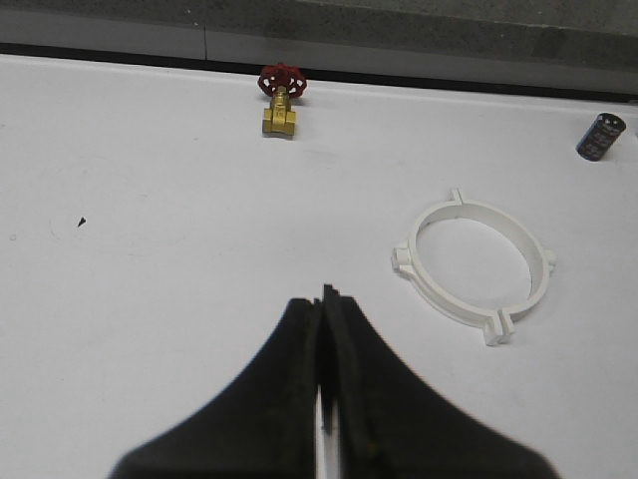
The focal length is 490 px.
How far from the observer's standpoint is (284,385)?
80 mm

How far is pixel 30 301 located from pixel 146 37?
320 mm

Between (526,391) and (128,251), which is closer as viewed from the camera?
(526,391)

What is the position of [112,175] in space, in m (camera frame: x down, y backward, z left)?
(-0.039, -0.456, 0.192)

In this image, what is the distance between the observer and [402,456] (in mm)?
60

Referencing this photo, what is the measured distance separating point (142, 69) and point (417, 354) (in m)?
0.43

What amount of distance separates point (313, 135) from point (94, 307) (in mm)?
274

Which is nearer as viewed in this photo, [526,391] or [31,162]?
[526,391]

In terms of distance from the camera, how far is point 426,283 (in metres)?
0.40

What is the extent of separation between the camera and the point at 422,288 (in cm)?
40.9

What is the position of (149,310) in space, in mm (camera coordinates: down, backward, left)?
(71, -374, 130)

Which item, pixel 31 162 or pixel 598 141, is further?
pixel 598 141

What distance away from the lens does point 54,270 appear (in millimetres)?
386

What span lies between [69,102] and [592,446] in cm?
55.7

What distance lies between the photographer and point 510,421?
0.35 meters

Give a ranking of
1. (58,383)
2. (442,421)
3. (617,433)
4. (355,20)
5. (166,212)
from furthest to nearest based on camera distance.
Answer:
(355,20)
(166,212)
(617,433)
(58,383)
(442,421)

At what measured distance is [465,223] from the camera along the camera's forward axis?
18.65 inches

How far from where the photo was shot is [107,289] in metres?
0.38

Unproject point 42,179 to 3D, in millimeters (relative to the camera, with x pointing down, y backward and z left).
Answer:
(-34, -442, 249)

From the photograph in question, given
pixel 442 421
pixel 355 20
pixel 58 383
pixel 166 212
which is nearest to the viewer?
pixel 442 421

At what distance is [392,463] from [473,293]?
0.39 m

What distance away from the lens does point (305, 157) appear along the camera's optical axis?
504 mm

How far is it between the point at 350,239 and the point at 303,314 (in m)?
0.33
